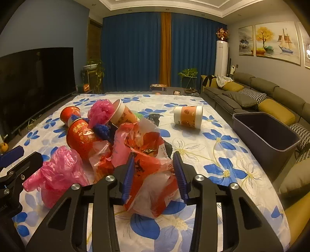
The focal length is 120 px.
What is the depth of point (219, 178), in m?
0.189
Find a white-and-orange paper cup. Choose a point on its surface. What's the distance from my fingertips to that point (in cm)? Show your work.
Where the fingertips would meet: pixel (155, 160), depth ≈ 12.9 cm
White-and-orange paper cup: pixel (188, 116), depth ≈ 32.3 cm
Ahead = object depth − fingertip depth = 32.3 − 12.9 = 19.4 cm
Right of the fingertips ≈ 9.3 cm
Down from the fingertips ≈ -6.5 cm
Straight-line distance = √(ahead² + right² + down²) = √(19.4² + 9.3² + (-6.5)²) = 22.5 cm
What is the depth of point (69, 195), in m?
0.051
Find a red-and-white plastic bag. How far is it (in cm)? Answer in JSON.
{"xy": [149, 164], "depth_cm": 11.5}
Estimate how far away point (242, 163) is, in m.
0.214
